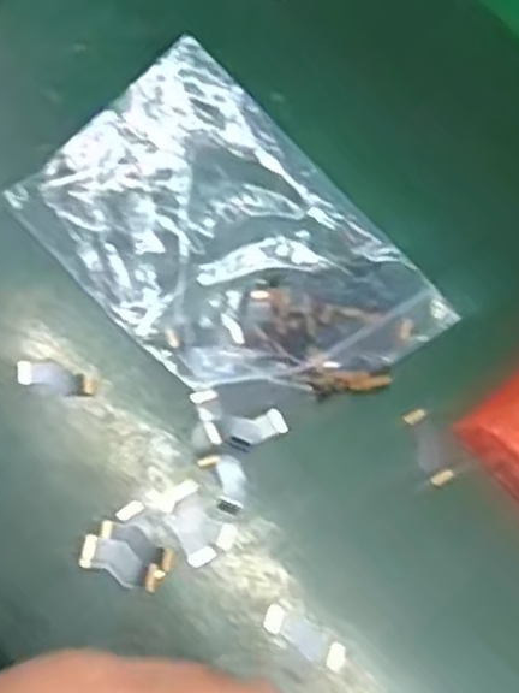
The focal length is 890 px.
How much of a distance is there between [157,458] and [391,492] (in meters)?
0.083

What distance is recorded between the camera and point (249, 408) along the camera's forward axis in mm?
319

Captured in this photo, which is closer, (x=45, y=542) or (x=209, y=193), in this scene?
(x=45, y=542)

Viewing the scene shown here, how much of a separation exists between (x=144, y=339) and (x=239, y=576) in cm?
9.2

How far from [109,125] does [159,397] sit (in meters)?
0.110

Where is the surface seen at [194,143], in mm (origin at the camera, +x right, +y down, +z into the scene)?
(-25, -78, 346)

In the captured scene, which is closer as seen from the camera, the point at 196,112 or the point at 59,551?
the point at 59,551

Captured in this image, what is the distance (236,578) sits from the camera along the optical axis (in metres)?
0.301

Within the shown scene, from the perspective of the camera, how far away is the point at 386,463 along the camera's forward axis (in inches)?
12.42

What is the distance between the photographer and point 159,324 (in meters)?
0.327

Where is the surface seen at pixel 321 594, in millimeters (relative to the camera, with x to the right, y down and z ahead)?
(21, 85, 302)

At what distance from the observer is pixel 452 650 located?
0.970 feet

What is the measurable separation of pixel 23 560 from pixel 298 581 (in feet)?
0.308

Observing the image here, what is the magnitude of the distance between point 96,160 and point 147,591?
0.536 ft

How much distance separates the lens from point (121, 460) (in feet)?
1.020

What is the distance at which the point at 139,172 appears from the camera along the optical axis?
1.126ft

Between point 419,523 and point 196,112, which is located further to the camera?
point 196,112

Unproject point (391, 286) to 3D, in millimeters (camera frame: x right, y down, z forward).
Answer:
(49, -22, 329)

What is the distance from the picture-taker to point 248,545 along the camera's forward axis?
0.305 metres

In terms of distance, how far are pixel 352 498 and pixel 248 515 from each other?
37mm

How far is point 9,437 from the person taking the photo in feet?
1.020
